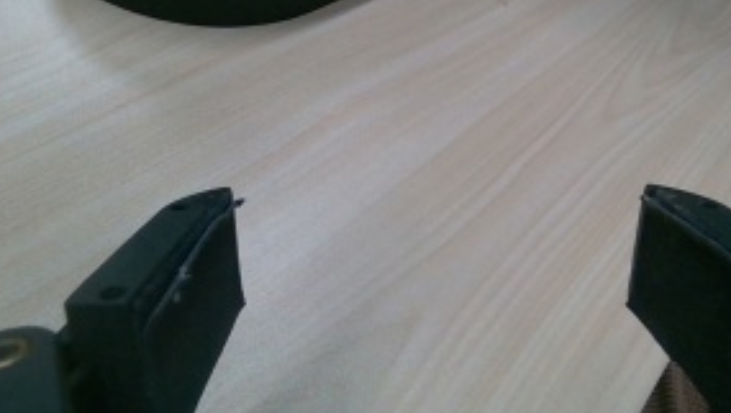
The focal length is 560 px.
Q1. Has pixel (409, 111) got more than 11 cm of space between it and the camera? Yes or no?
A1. yes

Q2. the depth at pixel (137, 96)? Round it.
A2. 20 cm

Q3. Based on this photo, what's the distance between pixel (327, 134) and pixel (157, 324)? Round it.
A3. 14 cm

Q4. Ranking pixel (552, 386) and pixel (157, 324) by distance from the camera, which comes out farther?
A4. pixel (552, 386)

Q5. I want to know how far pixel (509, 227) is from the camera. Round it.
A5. 20 cm

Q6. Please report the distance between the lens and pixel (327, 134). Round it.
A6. 21 cm

